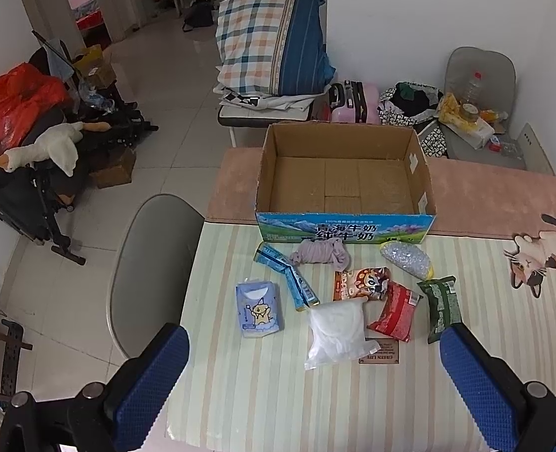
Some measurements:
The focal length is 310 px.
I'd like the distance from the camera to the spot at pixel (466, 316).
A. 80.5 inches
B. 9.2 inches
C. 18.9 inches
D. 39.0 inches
C
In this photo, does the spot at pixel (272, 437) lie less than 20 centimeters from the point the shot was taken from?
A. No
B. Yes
A
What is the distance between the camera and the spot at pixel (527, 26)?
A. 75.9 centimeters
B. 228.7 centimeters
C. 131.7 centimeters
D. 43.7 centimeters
A
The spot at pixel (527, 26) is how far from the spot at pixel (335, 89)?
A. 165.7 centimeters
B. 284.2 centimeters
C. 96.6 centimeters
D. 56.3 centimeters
C
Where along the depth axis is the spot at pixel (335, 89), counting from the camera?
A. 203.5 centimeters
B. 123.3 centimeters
B
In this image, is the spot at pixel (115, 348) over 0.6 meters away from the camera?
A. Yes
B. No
A
